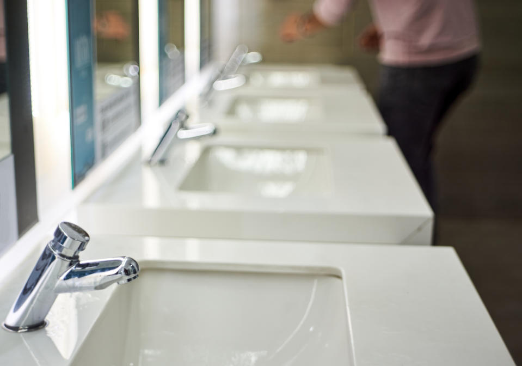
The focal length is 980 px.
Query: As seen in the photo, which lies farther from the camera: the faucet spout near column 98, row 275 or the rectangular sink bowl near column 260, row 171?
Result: The rectangular sink bowl
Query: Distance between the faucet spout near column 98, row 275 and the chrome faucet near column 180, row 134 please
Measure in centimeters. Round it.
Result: 67 centimeters
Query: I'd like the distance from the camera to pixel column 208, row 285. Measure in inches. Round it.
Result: 55 inches
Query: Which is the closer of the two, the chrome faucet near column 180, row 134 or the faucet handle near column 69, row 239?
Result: The faucet handle
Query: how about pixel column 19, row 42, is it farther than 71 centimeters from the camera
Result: Yes
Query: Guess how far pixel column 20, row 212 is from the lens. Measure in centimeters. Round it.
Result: 141 centimeters
